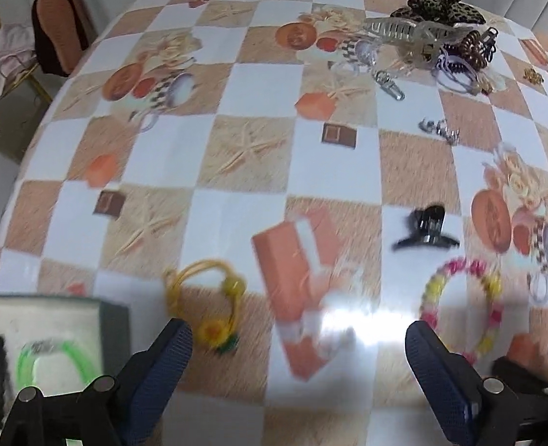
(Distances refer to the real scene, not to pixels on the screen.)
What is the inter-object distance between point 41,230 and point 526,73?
560 millimetres

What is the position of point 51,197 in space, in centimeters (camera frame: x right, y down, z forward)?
(-19.0, -2.4, 20.5)

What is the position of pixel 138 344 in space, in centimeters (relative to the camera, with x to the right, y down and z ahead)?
(-8.8, 7.6, 16.7)

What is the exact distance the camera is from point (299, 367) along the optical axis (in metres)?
0.160

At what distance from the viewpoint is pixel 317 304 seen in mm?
173

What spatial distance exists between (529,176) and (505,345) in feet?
0.510

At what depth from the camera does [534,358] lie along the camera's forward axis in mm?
145

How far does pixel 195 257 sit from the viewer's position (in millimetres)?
186

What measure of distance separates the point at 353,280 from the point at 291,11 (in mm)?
296

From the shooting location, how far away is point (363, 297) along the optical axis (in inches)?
6.80

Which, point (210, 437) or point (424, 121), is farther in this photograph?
point (424, 121)

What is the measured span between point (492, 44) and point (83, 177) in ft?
1.580

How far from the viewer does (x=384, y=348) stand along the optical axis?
0.161m

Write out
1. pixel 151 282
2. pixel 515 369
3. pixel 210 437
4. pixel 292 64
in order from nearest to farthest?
pixel 515 369
pixel 210 437
pixel 151 282
pixel 292 64

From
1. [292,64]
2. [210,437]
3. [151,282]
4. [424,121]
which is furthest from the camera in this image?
[292,64]

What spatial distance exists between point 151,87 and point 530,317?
1.225 ft

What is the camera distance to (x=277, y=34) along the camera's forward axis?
26.3cm

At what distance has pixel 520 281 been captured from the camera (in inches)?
6.60

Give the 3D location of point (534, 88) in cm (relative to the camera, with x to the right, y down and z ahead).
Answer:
(32.1, -17.9, 24.3)

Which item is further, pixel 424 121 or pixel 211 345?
pixel 424 121

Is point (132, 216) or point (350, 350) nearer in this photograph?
point (350, 350)

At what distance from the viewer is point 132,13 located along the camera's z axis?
0.300m

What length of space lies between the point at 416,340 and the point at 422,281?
0.094 metres
